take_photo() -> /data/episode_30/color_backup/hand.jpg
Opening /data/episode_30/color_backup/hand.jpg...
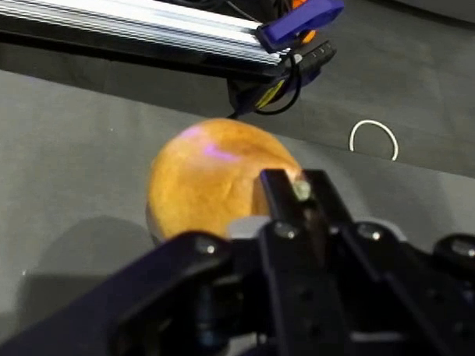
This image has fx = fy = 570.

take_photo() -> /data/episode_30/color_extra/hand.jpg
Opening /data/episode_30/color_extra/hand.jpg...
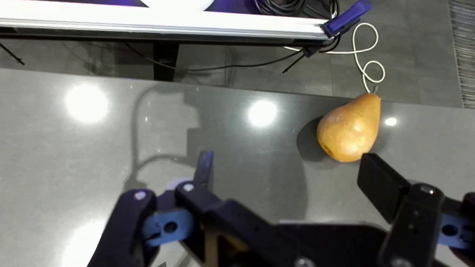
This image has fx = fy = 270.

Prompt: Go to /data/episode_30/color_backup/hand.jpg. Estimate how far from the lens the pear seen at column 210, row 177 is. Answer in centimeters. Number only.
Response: 18.5

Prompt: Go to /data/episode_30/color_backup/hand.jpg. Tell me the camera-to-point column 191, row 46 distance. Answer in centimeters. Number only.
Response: 48.8

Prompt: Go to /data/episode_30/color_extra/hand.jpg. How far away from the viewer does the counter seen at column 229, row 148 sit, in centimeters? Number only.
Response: 32.7

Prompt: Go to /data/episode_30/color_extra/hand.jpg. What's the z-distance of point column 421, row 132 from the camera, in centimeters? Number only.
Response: 41.1

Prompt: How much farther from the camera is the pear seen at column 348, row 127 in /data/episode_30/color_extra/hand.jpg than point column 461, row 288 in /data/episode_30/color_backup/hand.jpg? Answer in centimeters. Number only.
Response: 20.8

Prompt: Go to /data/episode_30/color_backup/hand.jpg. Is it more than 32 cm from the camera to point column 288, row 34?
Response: yep

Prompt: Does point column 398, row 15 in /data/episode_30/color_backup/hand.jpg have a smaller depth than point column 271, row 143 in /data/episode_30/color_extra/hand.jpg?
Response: nope

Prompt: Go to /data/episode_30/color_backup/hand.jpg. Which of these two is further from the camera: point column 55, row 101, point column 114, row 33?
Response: point column 114, row 33

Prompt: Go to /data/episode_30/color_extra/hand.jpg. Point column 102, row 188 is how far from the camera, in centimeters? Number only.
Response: 28.3

